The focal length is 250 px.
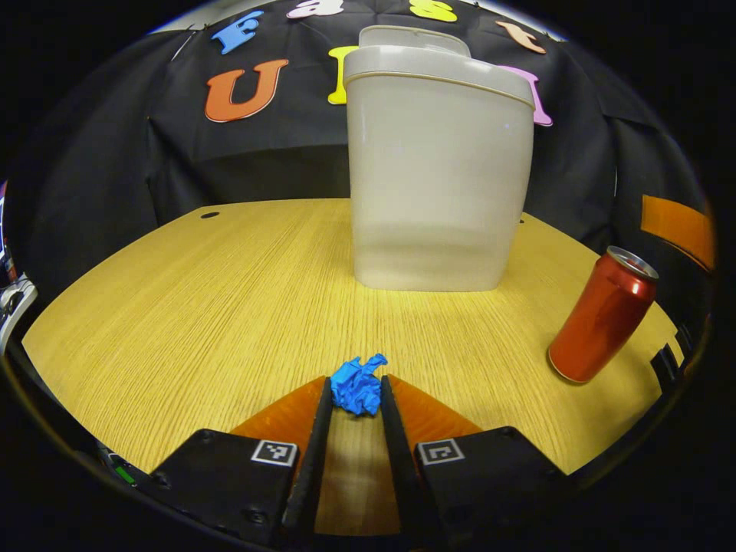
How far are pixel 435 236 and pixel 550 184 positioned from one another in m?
0.699

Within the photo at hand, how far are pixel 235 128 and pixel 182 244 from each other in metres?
0.461

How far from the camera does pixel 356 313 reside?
221mm

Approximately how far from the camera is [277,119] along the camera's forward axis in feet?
1.695

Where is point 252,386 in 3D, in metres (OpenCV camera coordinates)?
(-0.080, 0.088, 0.141)

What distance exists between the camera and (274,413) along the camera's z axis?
9.5cm

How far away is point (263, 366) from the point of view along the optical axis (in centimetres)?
15.9

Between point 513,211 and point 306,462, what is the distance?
0.867 feet

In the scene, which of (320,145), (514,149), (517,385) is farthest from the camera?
(320,145)

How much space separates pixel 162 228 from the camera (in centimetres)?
44.7

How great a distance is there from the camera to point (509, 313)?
0.219 metres

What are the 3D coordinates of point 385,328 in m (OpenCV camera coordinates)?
(0.015, 0.051, 0.204)

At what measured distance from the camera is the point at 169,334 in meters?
0.170

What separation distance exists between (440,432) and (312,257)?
282 mm

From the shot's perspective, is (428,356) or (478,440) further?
(428,356)

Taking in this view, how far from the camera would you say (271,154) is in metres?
0.559

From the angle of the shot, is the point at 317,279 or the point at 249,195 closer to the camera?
the point at 317,279

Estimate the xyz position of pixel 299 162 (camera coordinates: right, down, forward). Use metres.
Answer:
(-0.181, -0.347, 0.576)

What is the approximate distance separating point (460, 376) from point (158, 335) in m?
0.272

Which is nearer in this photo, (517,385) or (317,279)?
(517,385)

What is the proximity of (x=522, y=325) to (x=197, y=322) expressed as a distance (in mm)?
317

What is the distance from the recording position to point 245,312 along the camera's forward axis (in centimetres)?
21.2

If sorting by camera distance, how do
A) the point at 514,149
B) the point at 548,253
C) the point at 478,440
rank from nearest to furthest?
the point at 478,440 → the point at 514,149 → the point at 548,253
